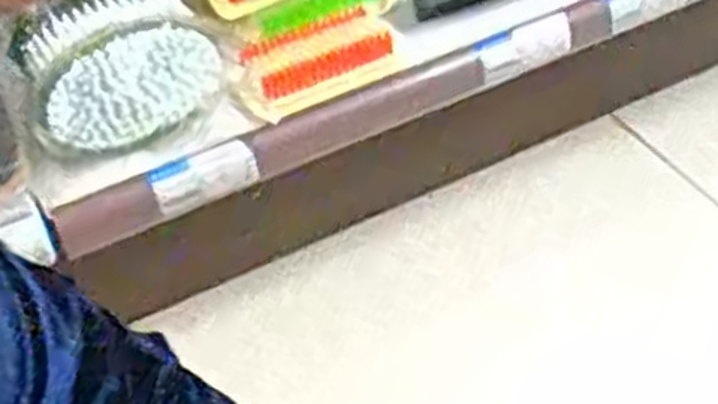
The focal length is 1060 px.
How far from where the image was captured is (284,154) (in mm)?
830

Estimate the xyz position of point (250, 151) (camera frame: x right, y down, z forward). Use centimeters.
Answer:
(-8.2, -3.8, 81.4)

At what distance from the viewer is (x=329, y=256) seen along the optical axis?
965 millimetres

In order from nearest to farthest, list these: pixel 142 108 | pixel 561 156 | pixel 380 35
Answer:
pixel 142 108
pixel 380 35
pixel 561 156

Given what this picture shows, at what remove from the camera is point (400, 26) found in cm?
91.7

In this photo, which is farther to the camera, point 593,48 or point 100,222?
point 593,48

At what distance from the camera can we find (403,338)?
904 mm

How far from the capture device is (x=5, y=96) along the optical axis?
819 millimetres

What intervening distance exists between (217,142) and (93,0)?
0.14 m

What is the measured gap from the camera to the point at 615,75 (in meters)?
1.01

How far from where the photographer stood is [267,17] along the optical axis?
0.87m

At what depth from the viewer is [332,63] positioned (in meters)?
0.85

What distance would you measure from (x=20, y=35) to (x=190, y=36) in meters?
0.13

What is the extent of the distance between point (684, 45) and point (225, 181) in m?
0.49

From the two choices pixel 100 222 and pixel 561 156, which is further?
pixel 561 156

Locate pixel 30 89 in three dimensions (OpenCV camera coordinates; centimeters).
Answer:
(-24.6, -8.5, 81.8)

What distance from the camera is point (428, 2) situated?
91.3 cm

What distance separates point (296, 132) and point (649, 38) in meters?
0.36

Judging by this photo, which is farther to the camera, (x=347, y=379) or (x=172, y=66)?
(x=347, y=379)

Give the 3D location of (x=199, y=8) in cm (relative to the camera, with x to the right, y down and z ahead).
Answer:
(-12.9, -15.8, 87.7)

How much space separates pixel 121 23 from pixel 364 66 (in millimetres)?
187

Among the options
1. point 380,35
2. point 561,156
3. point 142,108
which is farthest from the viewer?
point 561,156

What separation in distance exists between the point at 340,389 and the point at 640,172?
1.189ft
